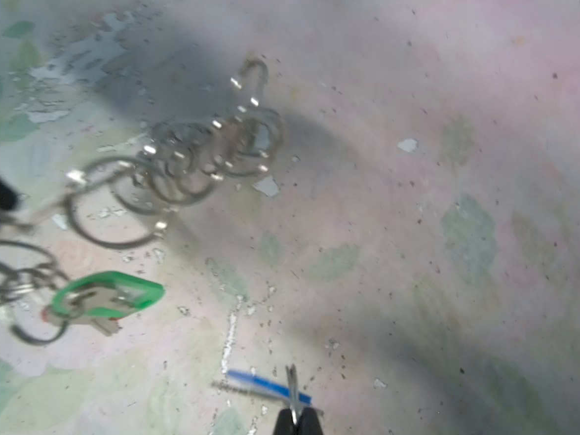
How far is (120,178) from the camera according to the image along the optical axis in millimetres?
233

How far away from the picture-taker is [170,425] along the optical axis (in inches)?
7.23

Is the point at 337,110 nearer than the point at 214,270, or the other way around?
the point at 214,270

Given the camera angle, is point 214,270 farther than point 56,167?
No

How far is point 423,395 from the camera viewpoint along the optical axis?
17.5 cm

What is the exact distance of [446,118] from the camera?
8.72 inches

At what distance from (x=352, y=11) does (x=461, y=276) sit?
7.58 inches

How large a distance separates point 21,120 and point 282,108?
19.7 cm

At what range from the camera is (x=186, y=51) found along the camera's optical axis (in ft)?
0.849

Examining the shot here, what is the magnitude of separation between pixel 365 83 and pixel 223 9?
125 millimetres

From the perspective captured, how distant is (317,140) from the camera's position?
0.741 feet

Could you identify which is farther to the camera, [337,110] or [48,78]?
[48,78]

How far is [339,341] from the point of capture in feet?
0.615

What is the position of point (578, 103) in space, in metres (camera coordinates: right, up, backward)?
(0.185, 0.068, -0.216)

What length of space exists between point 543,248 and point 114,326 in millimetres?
259

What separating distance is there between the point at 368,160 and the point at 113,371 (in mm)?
198

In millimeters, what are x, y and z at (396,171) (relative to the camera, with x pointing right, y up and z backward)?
(68, 27, -214)

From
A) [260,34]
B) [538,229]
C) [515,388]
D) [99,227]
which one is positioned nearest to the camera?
[515,388]

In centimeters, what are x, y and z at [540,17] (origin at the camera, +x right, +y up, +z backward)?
(17.4, 13.0, -23.7)

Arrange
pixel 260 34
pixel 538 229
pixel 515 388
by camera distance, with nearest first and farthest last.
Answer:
pixel 515 388, pixel 538 229, pixel 260 34

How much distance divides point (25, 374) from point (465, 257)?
273mm

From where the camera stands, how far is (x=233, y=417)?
18.1 centimetres

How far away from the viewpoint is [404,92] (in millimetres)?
230
